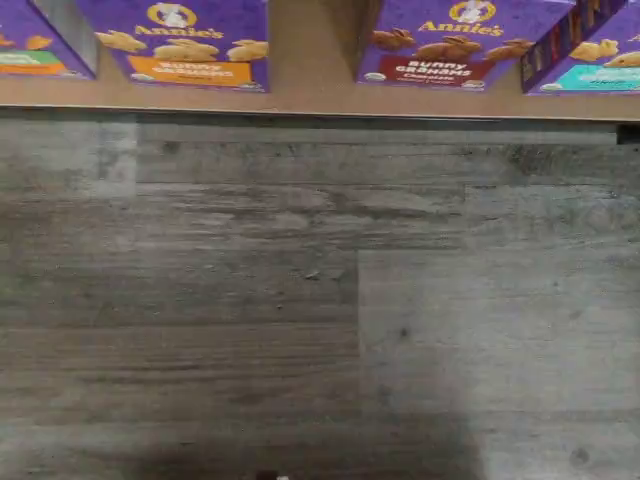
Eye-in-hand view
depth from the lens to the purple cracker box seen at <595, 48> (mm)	526
